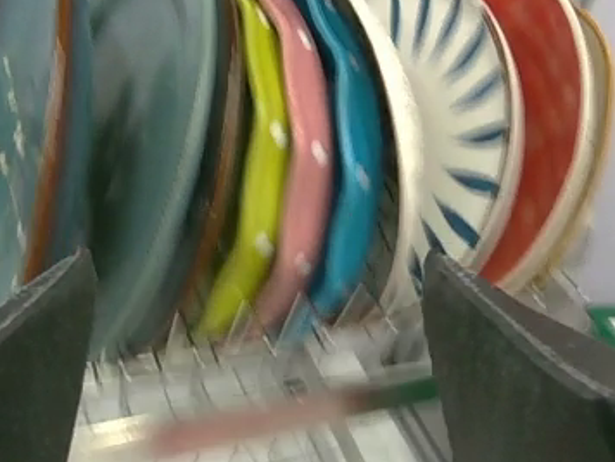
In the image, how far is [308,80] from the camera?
0.272 metres

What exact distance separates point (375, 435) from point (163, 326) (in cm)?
52.5

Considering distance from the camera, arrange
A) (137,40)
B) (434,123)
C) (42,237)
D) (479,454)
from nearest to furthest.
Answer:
1. (479,454)
2. (42,237)
3. (137,40)
4. (434,123)

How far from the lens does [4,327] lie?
99mm

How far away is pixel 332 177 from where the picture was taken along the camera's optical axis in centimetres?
28.1

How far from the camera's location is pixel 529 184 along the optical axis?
327mm

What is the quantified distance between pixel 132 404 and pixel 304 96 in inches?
5.81

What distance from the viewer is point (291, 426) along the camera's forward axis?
29.8 cm

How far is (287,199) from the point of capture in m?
0.269

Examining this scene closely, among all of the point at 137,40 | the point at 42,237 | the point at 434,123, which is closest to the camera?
the point at 42,237

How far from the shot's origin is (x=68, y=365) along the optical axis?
0.120 metres

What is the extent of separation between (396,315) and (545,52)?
14.5cm

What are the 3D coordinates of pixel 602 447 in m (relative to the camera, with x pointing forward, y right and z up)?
(0.070, 0.029, -0.021)

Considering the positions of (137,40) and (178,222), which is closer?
(178,222)

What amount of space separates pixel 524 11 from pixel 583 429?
30.7 cm

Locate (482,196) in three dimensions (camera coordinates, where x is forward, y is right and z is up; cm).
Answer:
(32.1, 8.1, 1.7)

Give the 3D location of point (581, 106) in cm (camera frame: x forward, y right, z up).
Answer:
(30.4, 12.2, 5.6)

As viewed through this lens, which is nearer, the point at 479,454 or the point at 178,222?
the point at 479,454

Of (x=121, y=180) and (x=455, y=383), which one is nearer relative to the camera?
(x=455, y=383)

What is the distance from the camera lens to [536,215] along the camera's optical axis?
321 mm

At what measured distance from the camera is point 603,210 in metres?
0.570

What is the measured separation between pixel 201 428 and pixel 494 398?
199 millimetres

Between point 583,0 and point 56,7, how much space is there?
1.518 ft
